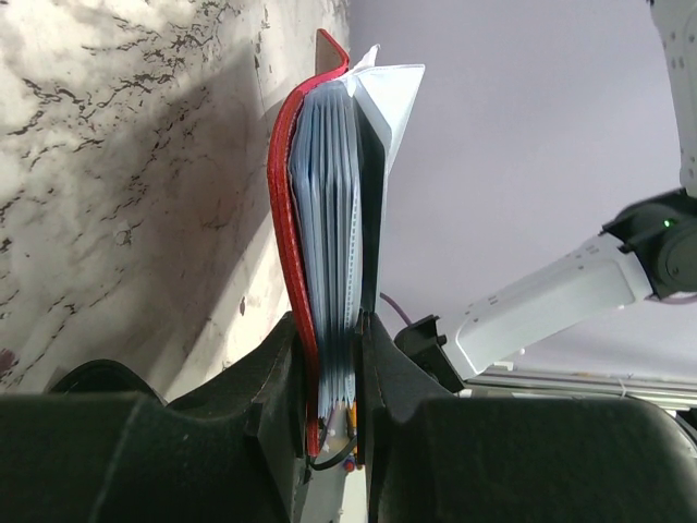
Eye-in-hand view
**Question:** is point (209, 313) further away than 7 centimetres from cam
Write 1 for yes and 0 for no.
**Answer:** 1

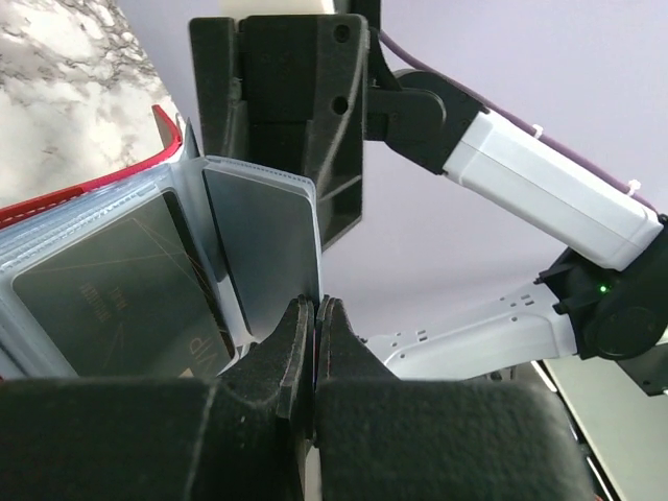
**Question:** is point (518, 290) further away than 90 centimetres from cam
Write 1 for yes and 0 for no.
**Answer:** 0

